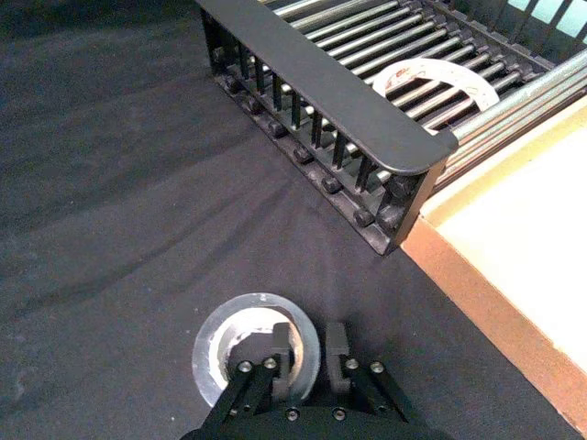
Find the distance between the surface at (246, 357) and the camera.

approx. 184 mm

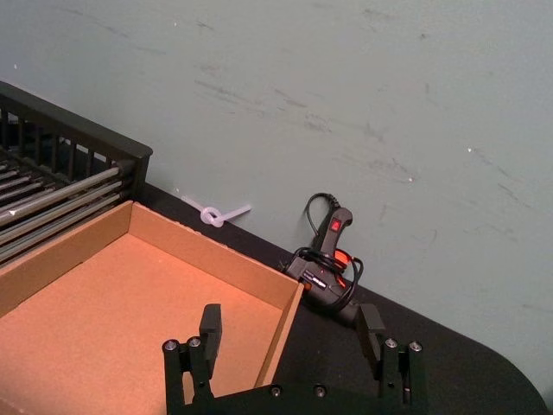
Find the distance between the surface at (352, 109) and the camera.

approx. 357 mm

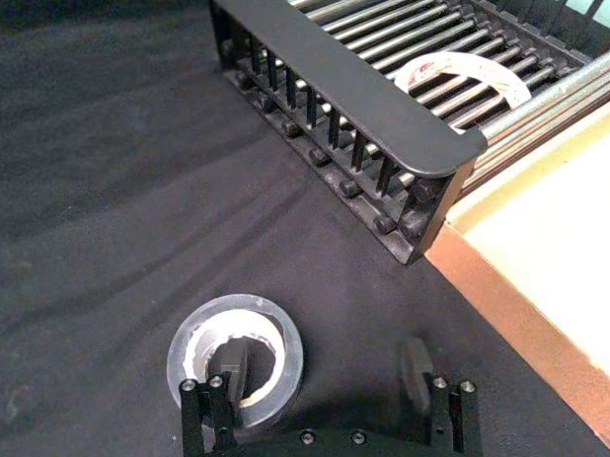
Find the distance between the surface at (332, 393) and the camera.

approx. 182 mm

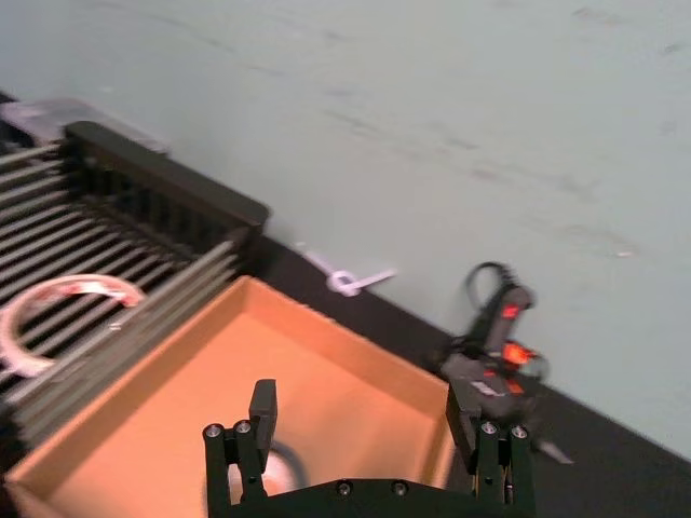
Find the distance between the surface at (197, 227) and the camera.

approx. 369 mm

